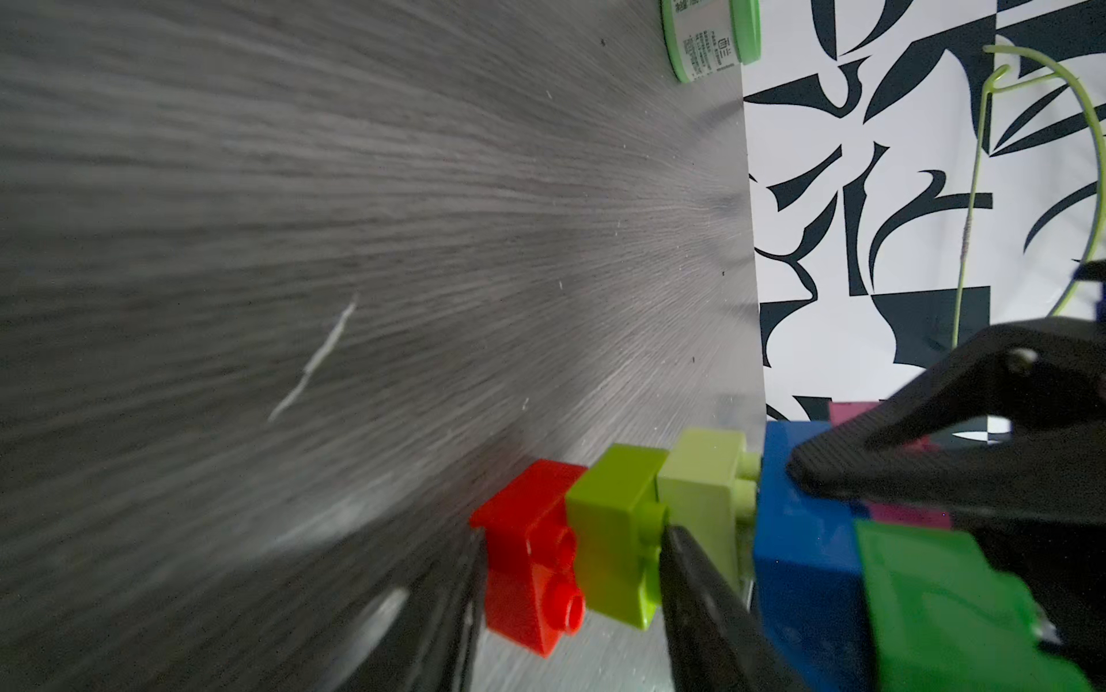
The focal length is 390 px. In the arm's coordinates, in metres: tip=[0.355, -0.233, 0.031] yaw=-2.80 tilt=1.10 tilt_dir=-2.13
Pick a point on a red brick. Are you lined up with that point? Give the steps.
Red brick: at (526, 551)
Spot straight below the gripper: (557, 556)
Gap right in the picture ≈ -0.015 m
Gap up in the picture ≈ 0.005 m
Picture right, in the arm's axes = (cos(yaw), sin(yaw)) = (cos(-2.80), sin(-2.80)) = (-0.942, -0.335)
Picture up, in the arm's axes = (-sin(yaw), cos(yaw)) = (0.335, -0.942)
Move = gap right · picture right + gap up · picture up = -0.015 · (-0.942, -0.335) + 0.005 · (0.335, -0.942) = (0.016, 0.000) m
New position = tip + move = (0.355, -0.233) + (0.016, 0.000) = (0.371, -0.233) m
Distance to move = √(0.016² + 0.000²) = 0.016 m
Lined up (within 0.02 m)? 0.016 < 0.02, so yes
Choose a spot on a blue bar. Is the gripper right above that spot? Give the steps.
Blue bar: at (796, 570)
Spot straight below the gripper: (557, 556)
Gap right in the picture ≈ 0.009 m
Gap up in the picture ≈ 0.004 m
Picture right, in the arm's axes = (cos(yaw), sin(yaw)) = (cos(-2.80), sin(-2.80)) = (-0.942, -0.335)
Picture up, in the arm's axes = (-sin(yaw), cos(yaw)) = (0.335, -0.942)
Move = gap right · picture right + gap up · picture up = 0.009 · (-0.942, -0.335) + 0.004 · (0.335, -0.942) = (-0.007, -0.007) m
New position = tip + move = (0.355, -0.233) + (-0.007, -0.007) = (0.348, -0.240) m
Distance to move = √((-0.007)² + (-0.007)²) = 0.010 m
Lined up (within 0.02 m)? 0.010 < 0.02, so yes
